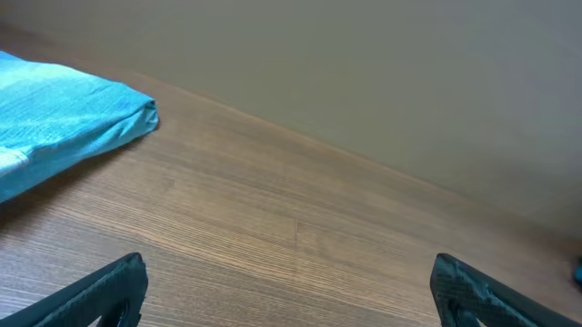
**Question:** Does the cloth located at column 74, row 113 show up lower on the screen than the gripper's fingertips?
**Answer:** No.

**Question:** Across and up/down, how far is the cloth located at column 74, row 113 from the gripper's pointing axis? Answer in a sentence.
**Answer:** Go 0.252 meters left and 0.025 meters down.

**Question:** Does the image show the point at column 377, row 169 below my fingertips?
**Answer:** No.

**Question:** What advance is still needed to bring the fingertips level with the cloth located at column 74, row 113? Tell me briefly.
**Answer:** Estimated 0.258 meters.

